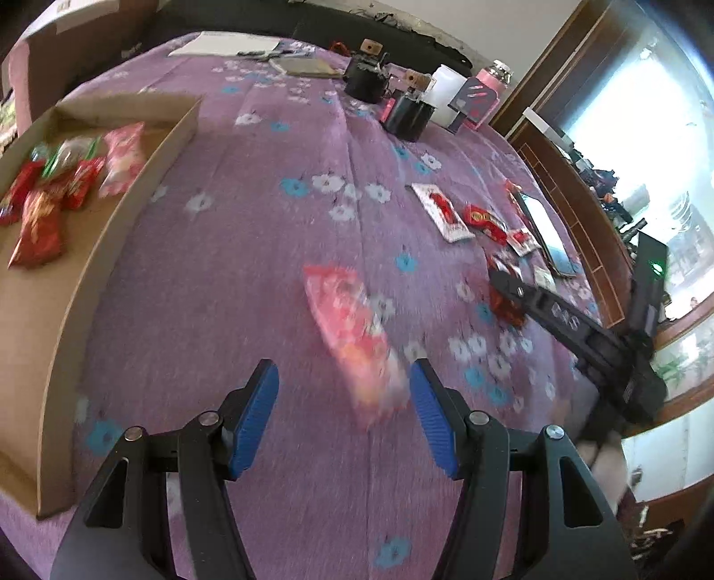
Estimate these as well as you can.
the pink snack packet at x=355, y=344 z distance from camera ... 14.3 centimetres
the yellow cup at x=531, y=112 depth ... yellow cup not visible
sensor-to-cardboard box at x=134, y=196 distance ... 11.8 centimetres
